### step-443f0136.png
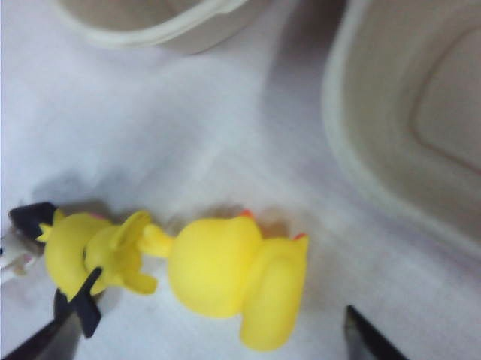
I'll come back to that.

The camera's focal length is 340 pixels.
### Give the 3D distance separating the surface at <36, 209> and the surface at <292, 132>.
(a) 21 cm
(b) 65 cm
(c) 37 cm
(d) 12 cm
(d)

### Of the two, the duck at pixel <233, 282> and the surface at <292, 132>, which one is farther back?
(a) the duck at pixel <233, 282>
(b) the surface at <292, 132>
(b)

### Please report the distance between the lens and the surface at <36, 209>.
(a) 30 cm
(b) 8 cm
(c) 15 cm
(c)

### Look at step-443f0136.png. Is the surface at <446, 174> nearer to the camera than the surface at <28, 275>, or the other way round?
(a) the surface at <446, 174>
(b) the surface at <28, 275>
(a)

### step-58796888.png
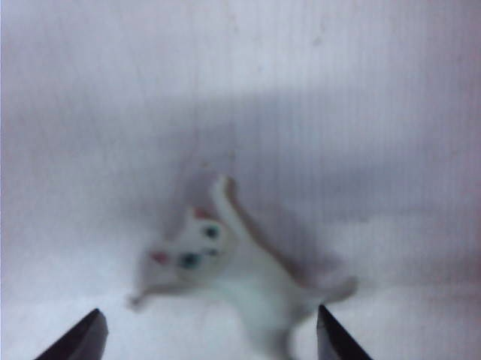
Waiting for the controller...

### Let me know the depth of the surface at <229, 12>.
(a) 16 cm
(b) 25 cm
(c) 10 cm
(c)

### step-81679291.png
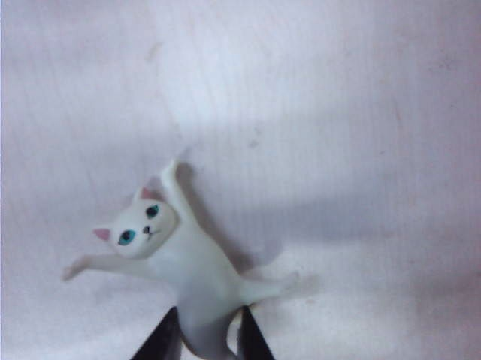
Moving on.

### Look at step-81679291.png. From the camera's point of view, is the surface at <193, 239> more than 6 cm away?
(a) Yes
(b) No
(a)

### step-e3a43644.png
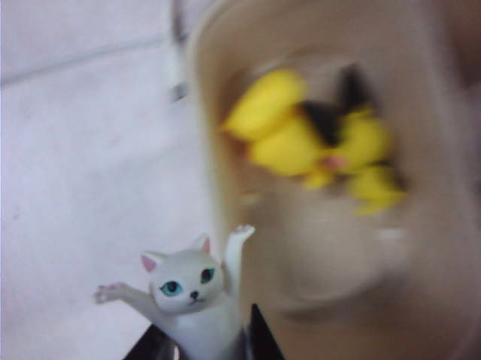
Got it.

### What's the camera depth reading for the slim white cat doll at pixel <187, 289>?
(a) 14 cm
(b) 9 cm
(b)

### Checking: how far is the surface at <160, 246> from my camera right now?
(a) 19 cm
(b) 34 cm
(a)

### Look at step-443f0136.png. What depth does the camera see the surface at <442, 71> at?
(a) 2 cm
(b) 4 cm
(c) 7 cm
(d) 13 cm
(d)

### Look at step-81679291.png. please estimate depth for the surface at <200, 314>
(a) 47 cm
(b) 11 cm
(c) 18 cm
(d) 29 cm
(b)

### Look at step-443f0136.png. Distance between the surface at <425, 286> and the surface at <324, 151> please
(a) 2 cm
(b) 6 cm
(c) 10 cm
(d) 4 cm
(b)

